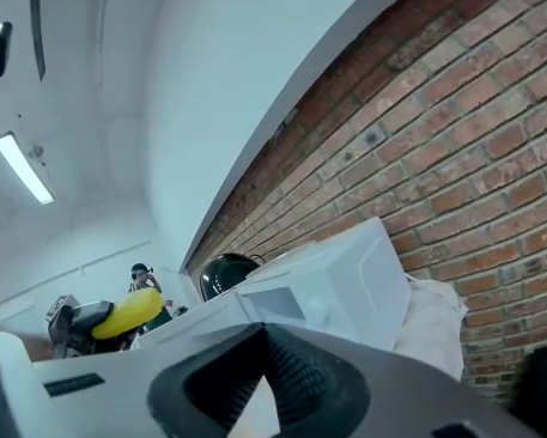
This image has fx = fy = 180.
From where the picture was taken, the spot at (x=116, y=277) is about 2.05m away.
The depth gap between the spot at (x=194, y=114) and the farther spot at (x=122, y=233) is 1.52m.
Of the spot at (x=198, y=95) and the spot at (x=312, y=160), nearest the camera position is the spot at (x=312, y=160).
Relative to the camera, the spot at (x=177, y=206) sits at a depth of 1.43m.
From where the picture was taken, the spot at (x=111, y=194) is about 2.35m away.
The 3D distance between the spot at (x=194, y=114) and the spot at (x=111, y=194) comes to 2.73m.
